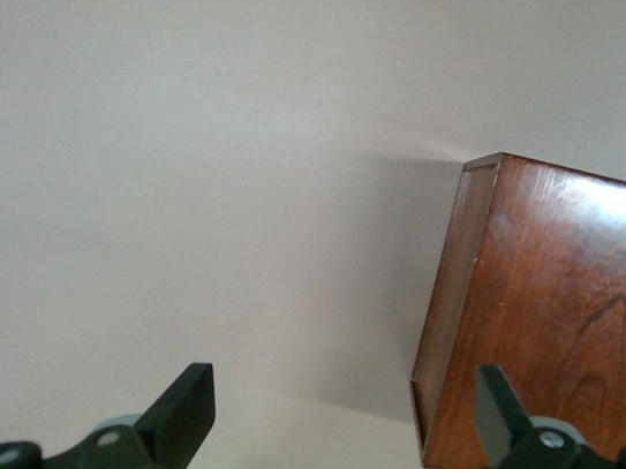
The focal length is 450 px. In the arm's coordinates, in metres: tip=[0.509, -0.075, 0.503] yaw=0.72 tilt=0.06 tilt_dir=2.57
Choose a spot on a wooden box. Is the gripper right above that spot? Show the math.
Wooden box: at (580, 280)
Where the gripper would land: (372, 250)
Error right in the image: about 0.218 m
Error up in the image: about -0.014 m
Image right, in the arm's axes = (cos(yaw), sin(yaw)) = (cos(0.72), sin(0.72)) = (0.752, 0.659)
Image up, in the arm's axes = (-sin(yaw), cos(yaw)) = (-0.659, 0.752)
Move = error right * image right + error up * image up = 0.218 * (0.752, 0.659) + (-0.014) * (-0.659, 0.752) = (0.173, 0.133) m
Target = tip + move = (0.509, -0.075) + (0.173, 0.133) = (0.682, 0.058) m
Distance to move = sqrt(0.173^2 + 0.133^2) = 0.218 m
Lined up (within 0.02 m)? 0.218 >= 0.02, so no
